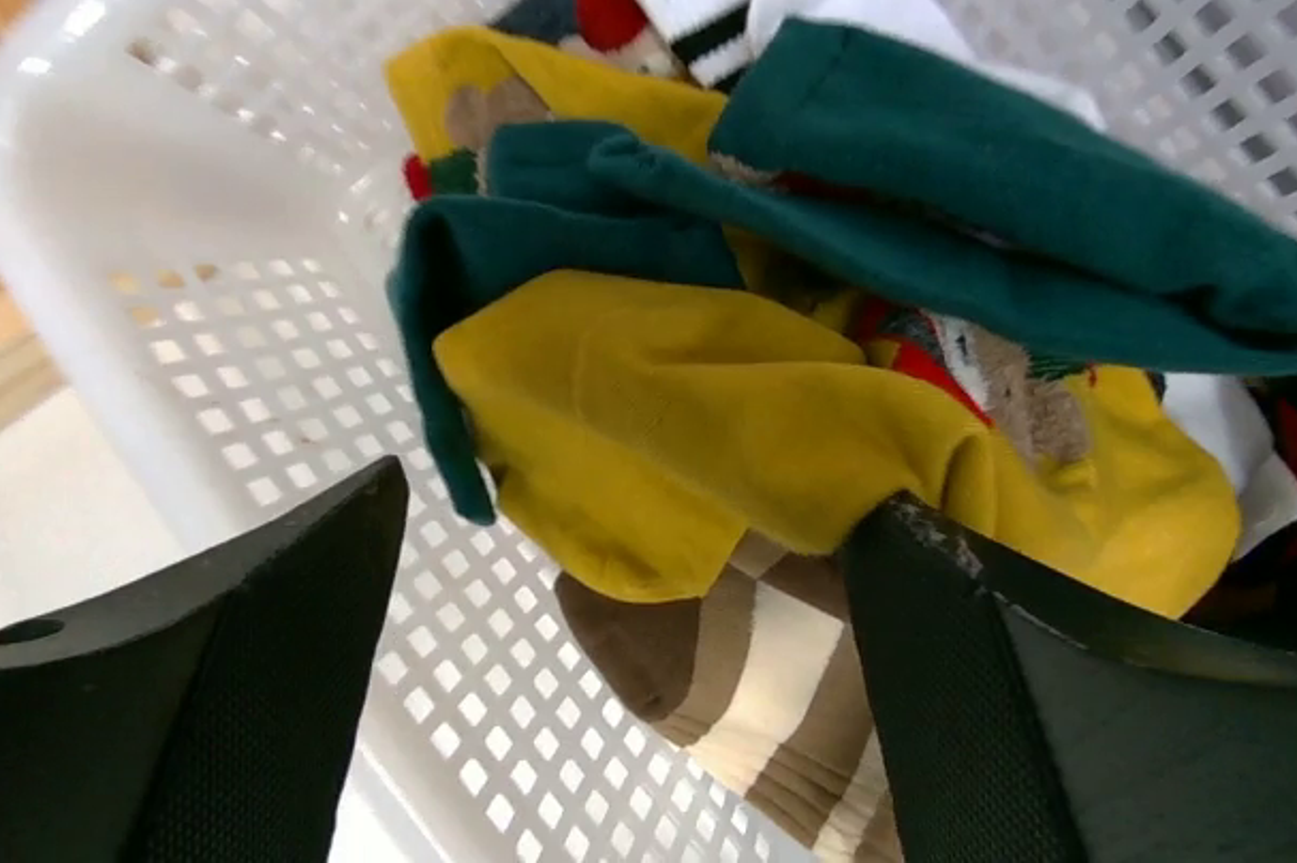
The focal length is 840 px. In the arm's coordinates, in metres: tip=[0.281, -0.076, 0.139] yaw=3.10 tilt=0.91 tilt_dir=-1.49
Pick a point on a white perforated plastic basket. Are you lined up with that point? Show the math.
White perforated plastic basket: at (146, 244)
Going straight down, the gripper lands at: (631, 461)
Offset right in the picture ~ -0.128 m
Offset up in the picture ~ 0.049 m
Picture right, in the arm's axes = (cos(yaw), sin(yaw)) = (cos(3.10), sin(3.10)) = (-0.999, 0.042)
Picture up, in the arm's axes = (-sin(yaw), cos(yaw)) = (-0.042, -0.999)
Move = offset right * picture right + offset up * picture up = -0.128 * (-0.999, 0.042) + 0.049 * (-0.042, -0.999) = (0.126, -0.054) m
Target = tip + move = (0.281, -0.076) + (0.126, -0.054) = (0.407, -0.130) m
Distance to move = sqrt(0.126**2 + (-0.054)**2) = 0.137 m
Lined up (within 0.02 m)? 0.137 >= 0.02, so no
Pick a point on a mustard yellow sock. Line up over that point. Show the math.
Mustard yellow sock: at (680, 426)
Going straight down, the gripper lands at: (631, 461)
Offset right in the picture ~ 0.014 m
Offset up in the picture ~ 0.009 m
Picture right, in the arm's axes = (cos(yaw), sin(yaw)) = (cos(3.10), sin(3.10)) = (-0.999, 0.042)
Picture up, in the arm's axes = (-sin(yaw), cos(yaw)) = (-0.042, -0.999)
Move = offset right * picture right + offset up * picture up = 0.014 * (-0.999, 0.042) + 0.009 * (-0.042, -0.999) = (-0.014, -0.008) m
Target = tip + move = (0.281, -0.076) + (-0.014, -0.008) = (0.267, -0.084) m
Distance to move = sqrt((-0.014)**2 + (-0.008)**2) = 0.016 m
Lined up to begin with (within 0.02 m)? 0.016 < 0.02, so yes
